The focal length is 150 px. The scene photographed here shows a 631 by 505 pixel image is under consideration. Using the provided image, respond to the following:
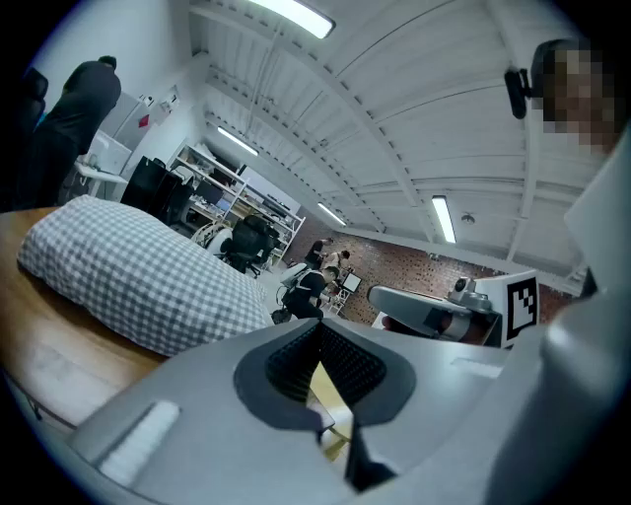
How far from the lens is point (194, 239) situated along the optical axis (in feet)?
4.025

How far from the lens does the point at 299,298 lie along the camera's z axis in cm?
163.6

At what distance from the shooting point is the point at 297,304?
161.2cm

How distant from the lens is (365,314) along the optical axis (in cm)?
309.9
